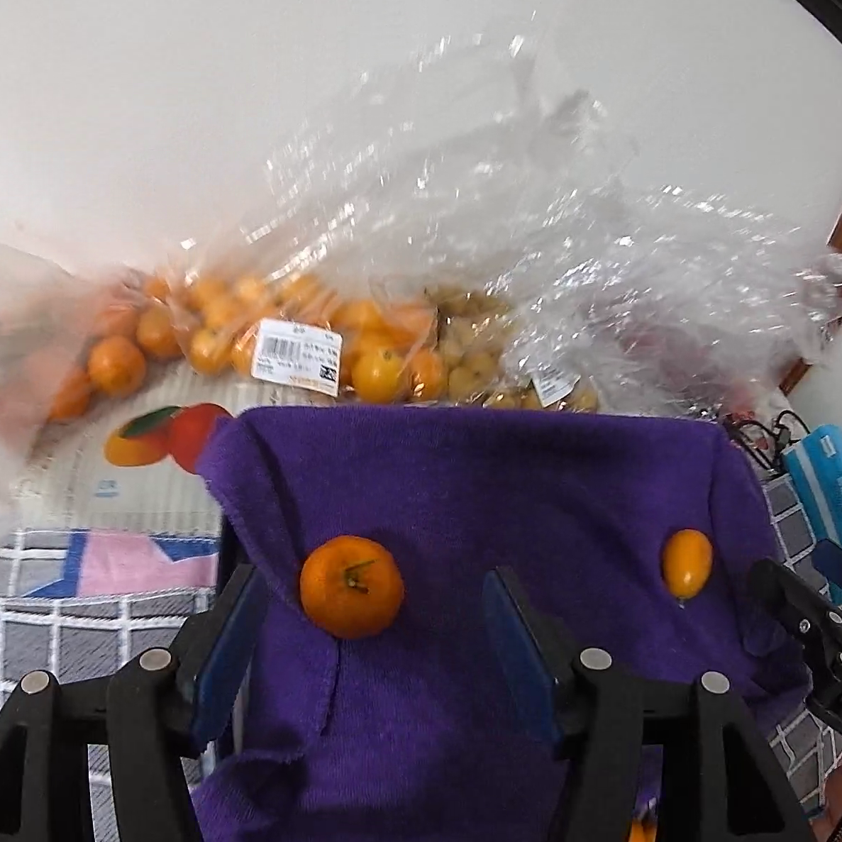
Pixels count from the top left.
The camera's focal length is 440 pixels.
**Question:** In this gripper camera view, is the round orange at (352, 591) too wide to fit between fingers that open to 90 mm? Return a boolean.
**Answer:** false

**Question:** Up or down in the image: which way must the round orange at (352, 591) move to reach the purple towel at (388, 755)?
**Answer:** down

